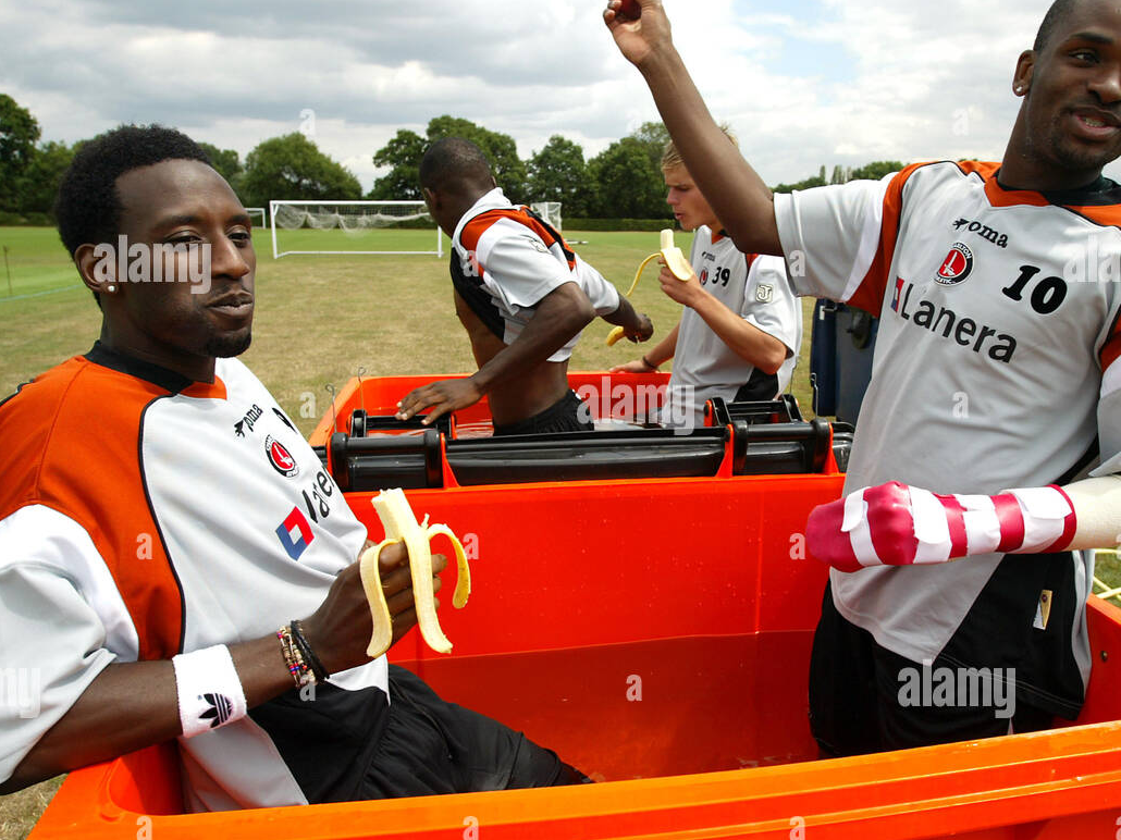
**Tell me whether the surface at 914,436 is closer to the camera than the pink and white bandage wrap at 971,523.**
No.

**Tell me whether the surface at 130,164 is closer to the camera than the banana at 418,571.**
No.

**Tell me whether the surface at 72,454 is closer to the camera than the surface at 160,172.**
Yes.

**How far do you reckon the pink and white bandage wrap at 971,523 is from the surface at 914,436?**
About 237 mm.

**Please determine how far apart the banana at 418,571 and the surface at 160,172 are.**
About 565 mm.

